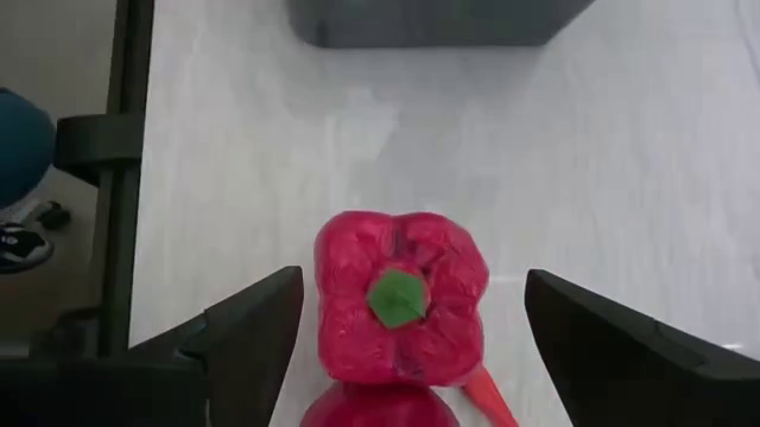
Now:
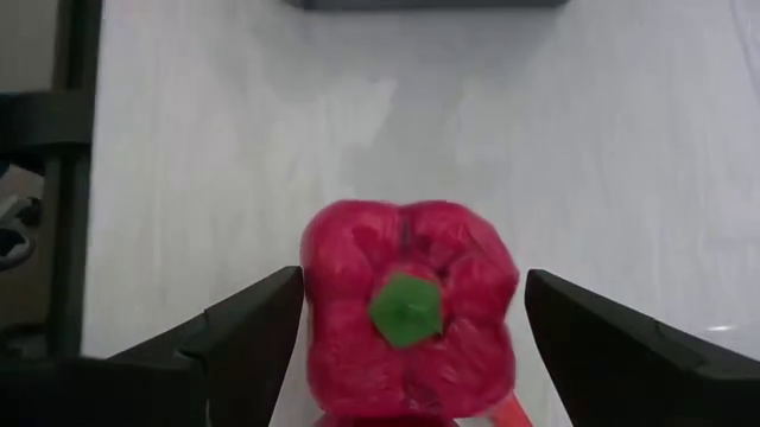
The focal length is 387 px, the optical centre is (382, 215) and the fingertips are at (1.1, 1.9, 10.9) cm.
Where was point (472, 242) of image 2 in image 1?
[450, 246]
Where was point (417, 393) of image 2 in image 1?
[404, 362]
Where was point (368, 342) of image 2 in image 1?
[366, 322]
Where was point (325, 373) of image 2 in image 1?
[332, 346]
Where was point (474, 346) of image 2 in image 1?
[450, 328]
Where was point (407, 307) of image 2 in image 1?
[397, 296]
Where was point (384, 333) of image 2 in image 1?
[378, 316]
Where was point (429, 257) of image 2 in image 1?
[415, 258]
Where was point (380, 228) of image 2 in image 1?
[378, 233]
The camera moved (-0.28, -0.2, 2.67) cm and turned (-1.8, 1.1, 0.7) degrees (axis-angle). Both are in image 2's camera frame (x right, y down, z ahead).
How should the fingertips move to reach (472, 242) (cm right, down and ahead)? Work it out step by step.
Same point in image 1: (450, 246)
Lens distortion: small
Without the rotation = (450, 246) rotated by (1.8, -1.1, -0.7) degrees = (443, 233)
Parallax in x = 443 − 472 = -29 px
Pixels from centre = 443 − 382 = 61 px
Depth = (focal length × move right − pixels from centre × move ahead) / parallax = (387 × (-0.28) − 61 × 2.67) / (-29) = (-108.36 − 162.87) / (-29) = -271.23 / (-29) = 9.4 cm
Right of the camera = (x − centre x) × depth / focal length = (472 − 382) × 9.4 / 387 = 2.2 cm
Down from the camera = (y − centre y) × depth / focal length = (242 − 215) × 9.4 / 387 = 0.7 cm
From the fingertips = (right, down, depth) − fingertips = (2.2, 0.7, 9.4) − (1.1, 1.9, 10.9) = (1.1, -1.2, -1.5) cm
Between the fingers? maybe
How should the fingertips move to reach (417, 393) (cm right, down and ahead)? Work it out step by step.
Same point in image 1: (404, 362)
Lens distortion: small
Without the rotation = (404, 362) rotated by (1.8, -1.1, -0.7) degrees = (398, 348)
Parallax in y = 348 − 393 = -45 px
Pixels from centre = 348 − 215 = 133 px
Depth = (focal length × move down − pixels from centre × move ahead) / parallax = (387 × (-0.2) − 133 × 2.67) / (-45) = (-77.4 − 355.11) / (-45) = -432.51 / (-45) = 9.6 cm
Right of the camera = (x − centre x) × depth / focal length = (417 − 382) × 9.6 / 387 = 0.9 cm
Down from the camera = (y − centre y) × depth / focal length = (393 − 215) × 9.6 / 387 = 4.4 cm
From the fingertips = (right, down, depth) − fingertips = (0.9, 4.4, 9.6) − (1.1, 1.9, 10.9) = (-0.2, 2.5, -1.3) cm
Between the fingers? no
